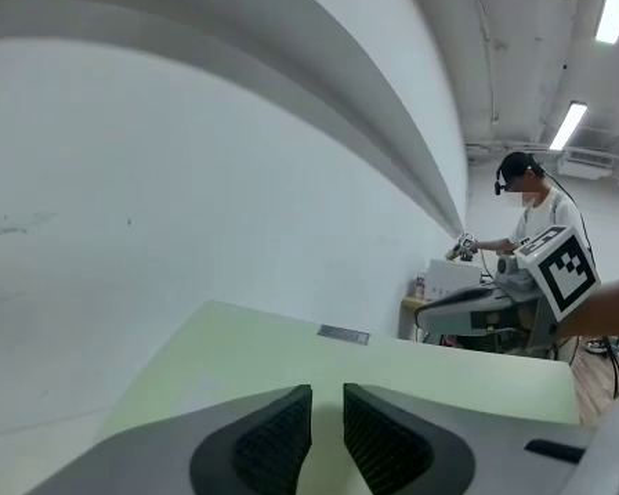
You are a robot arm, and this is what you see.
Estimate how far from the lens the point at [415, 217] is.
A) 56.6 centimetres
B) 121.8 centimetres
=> B)
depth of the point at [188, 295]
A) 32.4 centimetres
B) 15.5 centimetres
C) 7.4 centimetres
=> A)
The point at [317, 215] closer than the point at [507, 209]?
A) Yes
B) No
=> A)
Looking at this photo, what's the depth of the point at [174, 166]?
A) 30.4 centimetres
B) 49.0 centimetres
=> A)
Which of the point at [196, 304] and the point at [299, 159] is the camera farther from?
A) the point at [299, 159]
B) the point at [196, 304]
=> A)
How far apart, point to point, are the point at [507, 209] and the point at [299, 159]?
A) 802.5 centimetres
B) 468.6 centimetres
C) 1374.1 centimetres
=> B)
